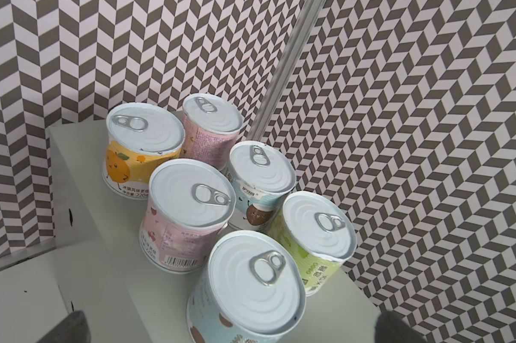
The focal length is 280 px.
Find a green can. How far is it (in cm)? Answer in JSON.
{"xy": [310, 227], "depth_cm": 26.5}
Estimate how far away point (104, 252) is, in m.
0.251
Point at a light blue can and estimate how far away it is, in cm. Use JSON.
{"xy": [259, 172], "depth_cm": 29.4}
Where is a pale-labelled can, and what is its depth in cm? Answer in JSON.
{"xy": [247, 299], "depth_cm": 19.4}
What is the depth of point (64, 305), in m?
0.510
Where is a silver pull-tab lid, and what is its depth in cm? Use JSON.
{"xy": [273, 261], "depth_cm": 22.3}
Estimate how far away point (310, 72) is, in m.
0.741
